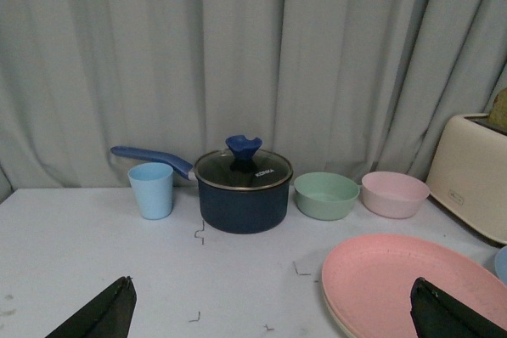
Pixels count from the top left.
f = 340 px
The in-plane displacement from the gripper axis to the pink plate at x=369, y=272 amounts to 17.8 cm to the right and 24.1 cm down.
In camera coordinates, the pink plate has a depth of 46.8 cm.
